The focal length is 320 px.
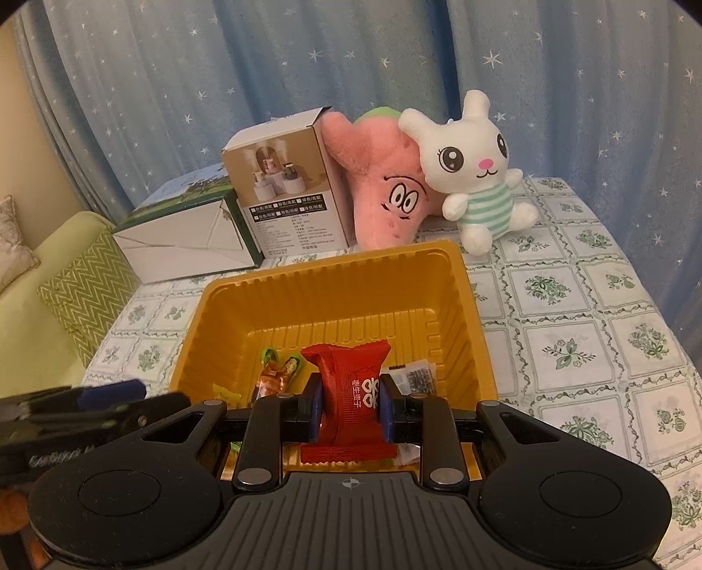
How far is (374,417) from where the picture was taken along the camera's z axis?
0.128 meters

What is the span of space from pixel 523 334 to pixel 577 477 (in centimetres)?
26.9

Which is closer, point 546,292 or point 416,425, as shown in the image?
point 416,425

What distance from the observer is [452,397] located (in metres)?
0.255

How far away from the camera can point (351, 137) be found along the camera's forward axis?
36.5cm

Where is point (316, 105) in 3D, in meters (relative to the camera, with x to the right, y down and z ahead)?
(-0.070, -0.412, 0.594)

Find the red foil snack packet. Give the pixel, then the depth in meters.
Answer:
(351, 395), 0.129 meters

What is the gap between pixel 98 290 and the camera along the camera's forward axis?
36.39 inches

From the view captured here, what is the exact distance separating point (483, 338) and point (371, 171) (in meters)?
0.262

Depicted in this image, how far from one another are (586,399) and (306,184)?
0.390m

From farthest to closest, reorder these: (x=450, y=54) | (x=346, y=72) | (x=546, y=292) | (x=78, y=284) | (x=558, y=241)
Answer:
(x=78, y=284) → (x=346, y=72) → (x=450, y=54) → (x=558, y=241) → (x=546, y=292)

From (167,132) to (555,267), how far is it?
991 mm

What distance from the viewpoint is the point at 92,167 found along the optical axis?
93.5cm

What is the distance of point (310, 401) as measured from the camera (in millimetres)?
102

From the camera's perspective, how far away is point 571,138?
0.450 meters

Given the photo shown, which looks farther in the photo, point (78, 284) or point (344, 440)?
point (78, 284)

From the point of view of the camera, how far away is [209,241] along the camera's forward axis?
45.1 cm

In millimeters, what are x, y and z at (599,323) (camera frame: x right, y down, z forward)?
(255, 21, 265)
